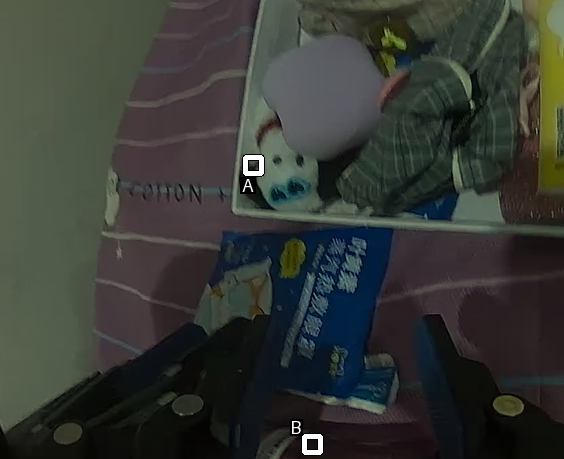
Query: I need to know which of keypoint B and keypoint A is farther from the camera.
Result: Keypoint A
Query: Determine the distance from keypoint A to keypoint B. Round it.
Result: 6 in
